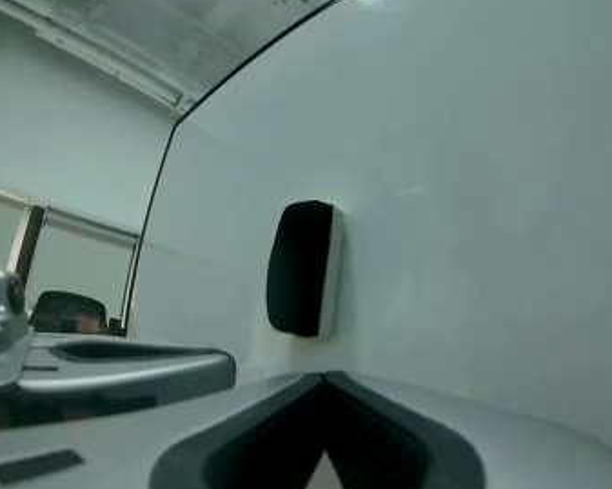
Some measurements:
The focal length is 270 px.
At what distance from the camera does the point at (273, 17) appear?
~183.8 centimetres
At what distance from the camera does the point at (293, 299) appear?
~21.4 centimetres
At what distance from the camera does the point at (545, 306) appear?
~12.8 centimetres
At what distance from the camera does the point at (404, 69) appear?
~24.2 centimetres
